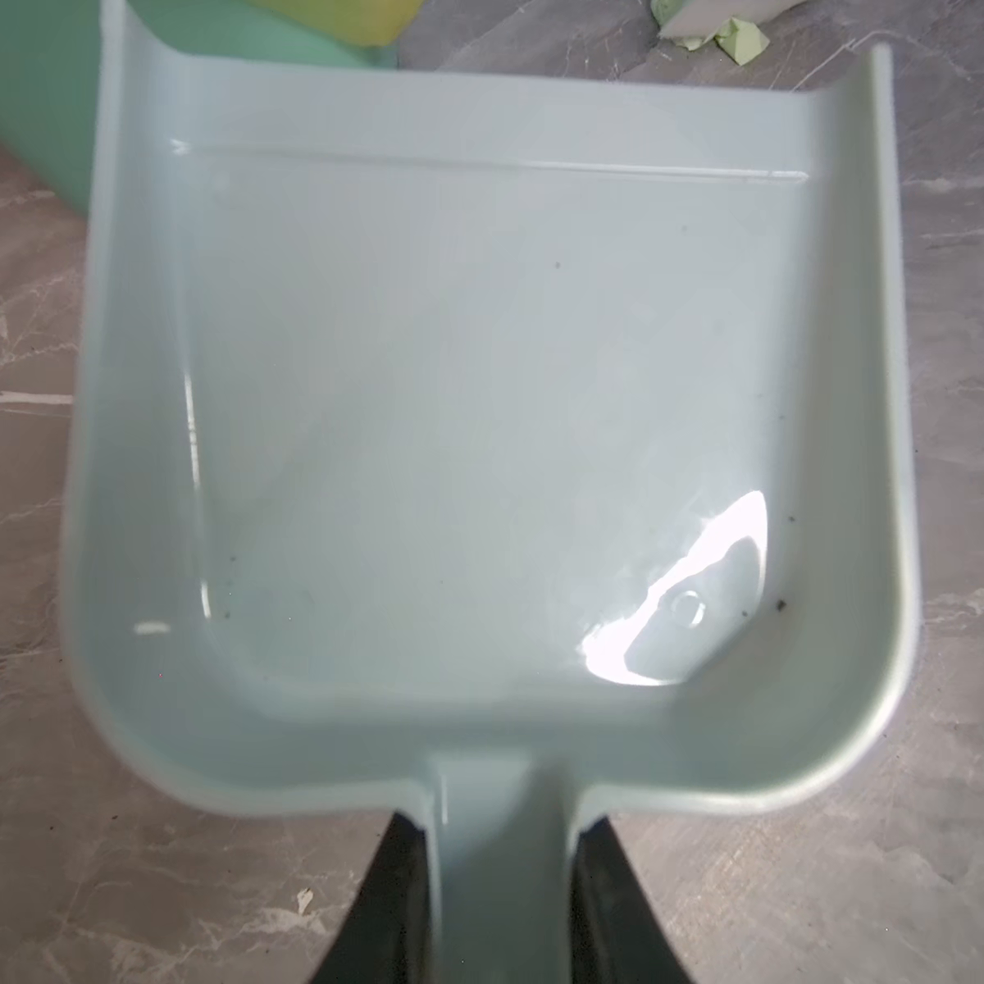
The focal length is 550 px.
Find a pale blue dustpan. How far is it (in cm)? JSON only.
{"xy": [499, 428], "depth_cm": 9.7}
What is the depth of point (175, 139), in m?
0.095
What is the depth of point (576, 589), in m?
0.097
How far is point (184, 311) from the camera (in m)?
0.096
